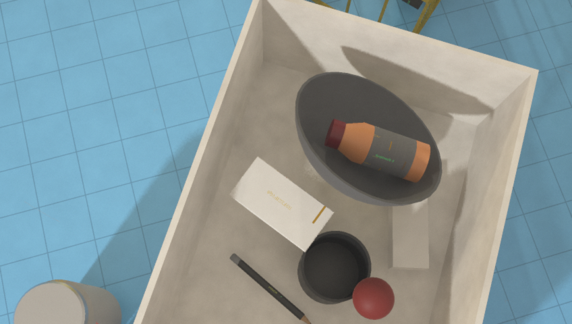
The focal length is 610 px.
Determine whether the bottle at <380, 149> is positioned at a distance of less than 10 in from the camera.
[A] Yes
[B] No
B
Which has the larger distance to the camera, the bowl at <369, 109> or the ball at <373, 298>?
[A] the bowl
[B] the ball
A
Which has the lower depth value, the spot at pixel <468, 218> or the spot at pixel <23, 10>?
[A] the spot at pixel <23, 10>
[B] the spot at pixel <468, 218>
B
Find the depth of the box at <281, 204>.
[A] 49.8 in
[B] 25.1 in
B
